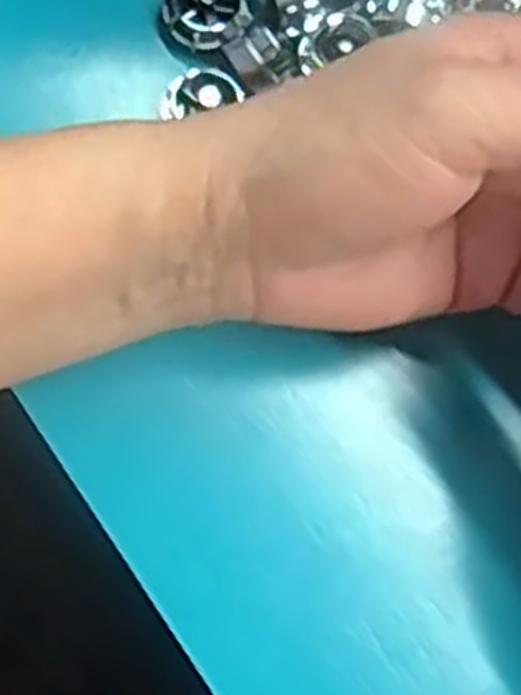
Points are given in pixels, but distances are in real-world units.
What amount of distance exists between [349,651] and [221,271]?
109 mm

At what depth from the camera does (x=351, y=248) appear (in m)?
0.25

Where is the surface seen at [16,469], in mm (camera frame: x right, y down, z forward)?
(-104, 52, 458)

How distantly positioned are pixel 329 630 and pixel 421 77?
5.87 inches

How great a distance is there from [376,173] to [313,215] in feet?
0.06

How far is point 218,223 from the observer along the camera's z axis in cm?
24.9

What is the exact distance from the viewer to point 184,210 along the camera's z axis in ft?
0.81

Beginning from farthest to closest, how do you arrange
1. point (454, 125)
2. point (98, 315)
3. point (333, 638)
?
point (333, 638)
point (98, 315)
point (454, 125)

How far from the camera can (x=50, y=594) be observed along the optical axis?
0.45 meters

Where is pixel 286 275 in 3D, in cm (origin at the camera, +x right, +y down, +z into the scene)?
(0.6, -1.8, 26.2)

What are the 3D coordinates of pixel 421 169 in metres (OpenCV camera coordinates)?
(0.035, -0.039, 0.236)

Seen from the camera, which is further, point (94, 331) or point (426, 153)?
point (94, 331)

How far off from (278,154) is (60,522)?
26.3 cm

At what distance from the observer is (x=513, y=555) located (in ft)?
1.01

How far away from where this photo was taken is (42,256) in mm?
253

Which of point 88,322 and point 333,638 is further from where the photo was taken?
point 333,638

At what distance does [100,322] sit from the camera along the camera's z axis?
26.8 centimetres

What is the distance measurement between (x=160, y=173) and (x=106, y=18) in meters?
0.20

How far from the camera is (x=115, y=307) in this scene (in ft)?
0.87

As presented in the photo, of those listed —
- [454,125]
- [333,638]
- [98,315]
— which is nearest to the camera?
[454,125]

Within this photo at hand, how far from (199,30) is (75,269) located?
102mm

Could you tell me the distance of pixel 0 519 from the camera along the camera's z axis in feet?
1.49

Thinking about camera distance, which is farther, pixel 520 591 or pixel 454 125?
pixel 520 591
